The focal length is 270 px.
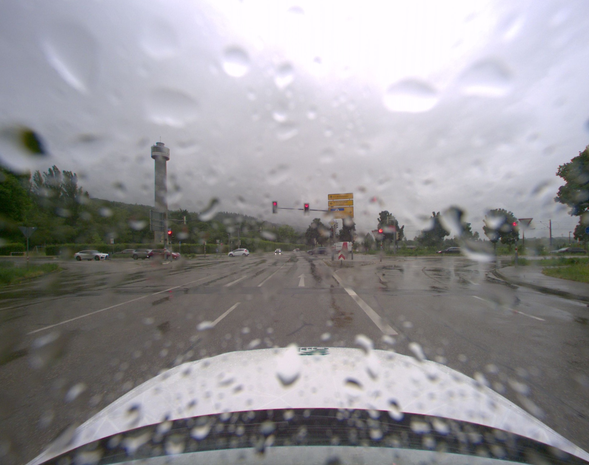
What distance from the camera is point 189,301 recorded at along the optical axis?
759 cm

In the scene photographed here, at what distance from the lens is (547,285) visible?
9.77m

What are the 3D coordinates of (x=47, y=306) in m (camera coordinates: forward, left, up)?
(7.46, 6.78, -2.01)

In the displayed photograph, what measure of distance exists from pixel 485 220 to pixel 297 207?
47.7 m

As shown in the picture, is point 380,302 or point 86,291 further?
point 86,291

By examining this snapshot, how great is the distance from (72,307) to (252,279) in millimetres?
6514

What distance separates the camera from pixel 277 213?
28.3 meters

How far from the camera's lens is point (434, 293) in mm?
8443

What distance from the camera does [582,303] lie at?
23.2 feet

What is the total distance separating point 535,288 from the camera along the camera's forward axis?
394 inches

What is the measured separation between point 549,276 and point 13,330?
19074 millimetres

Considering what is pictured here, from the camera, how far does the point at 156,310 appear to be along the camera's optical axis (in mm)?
6526

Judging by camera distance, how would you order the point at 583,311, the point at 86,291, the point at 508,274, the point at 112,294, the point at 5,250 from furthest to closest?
the point at 5,250 > the point at 508,274 > the point at 86,291 > the point at 112,294 > the point at 583,311

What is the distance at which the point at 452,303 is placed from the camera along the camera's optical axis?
7.03 metres

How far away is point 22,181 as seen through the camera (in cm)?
2345

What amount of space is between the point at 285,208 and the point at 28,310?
74.4 feet

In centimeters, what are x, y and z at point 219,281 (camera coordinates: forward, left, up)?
(1192, 331, -216)

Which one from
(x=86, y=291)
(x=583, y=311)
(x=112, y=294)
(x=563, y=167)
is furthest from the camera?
(x=563, y=167)

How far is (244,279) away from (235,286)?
9.96 ft

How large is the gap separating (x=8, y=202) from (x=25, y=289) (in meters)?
9.24

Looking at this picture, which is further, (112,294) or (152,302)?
(112,294)

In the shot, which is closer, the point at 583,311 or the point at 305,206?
the point at 583,311

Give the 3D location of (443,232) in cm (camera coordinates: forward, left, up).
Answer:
(5422, -3097, -4)
